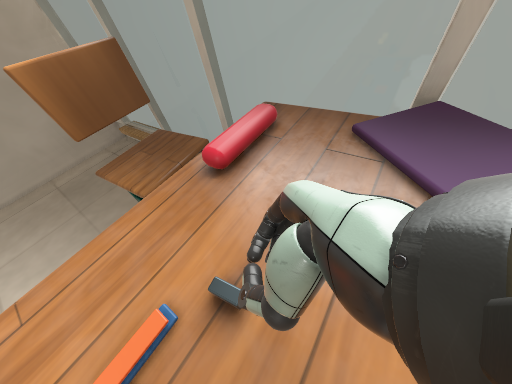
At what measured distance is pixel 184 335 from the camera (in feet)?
0.77

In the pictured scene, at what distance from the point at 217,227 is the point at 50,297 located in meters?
0.28

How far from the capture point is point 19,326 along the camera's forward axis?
0.894ft

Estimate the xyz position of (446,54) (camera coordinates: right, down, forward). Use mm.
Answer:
(452, -326, 438)

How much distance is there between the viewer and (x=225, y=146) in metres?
0.41

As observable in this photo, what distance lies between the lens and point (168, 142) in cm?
111.1

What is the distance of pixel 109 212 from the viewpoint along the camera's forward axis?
1500mm

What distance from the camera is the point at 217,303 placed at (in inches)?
9.98

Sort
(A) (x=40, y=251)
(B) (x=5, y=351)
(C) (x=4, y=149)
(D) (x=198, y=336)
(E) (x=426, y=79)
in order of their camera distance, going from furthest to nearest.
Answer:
(C) (x=4, y=149) > (A) (x=40, y=251) > (E) (x=426, y=79) > (B) (x=5, y=351) > (D) (x=198, y=336)

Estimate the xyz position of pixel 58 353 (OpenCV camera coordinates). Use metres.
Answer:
(-0.260, 0.212, 0.242)

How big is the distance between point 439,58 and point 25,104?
2837 mm

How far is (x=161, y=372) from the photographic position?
214 mm

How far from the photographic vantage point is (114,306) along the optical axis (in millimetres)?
271

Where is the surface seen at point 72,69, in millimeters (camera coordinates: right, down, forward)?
(-812, -542, 815)

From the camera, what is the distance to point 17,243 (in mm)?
1424

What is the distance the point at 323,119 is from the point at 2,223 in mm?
2680

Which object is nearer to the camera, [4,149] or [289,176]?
[289,176]

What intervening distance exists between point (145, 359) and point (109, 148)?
8.873ft

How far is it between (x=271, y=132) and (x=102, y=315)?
1.658 ft

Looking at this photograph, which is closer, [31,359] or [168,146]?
[31,359]

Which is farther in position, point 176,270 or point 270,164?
point 270,164

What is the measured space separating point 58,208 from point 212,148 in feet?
6.77

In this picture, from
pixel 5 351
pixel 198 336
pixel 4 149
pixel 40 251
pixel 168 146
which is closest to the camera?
pixel 198 336
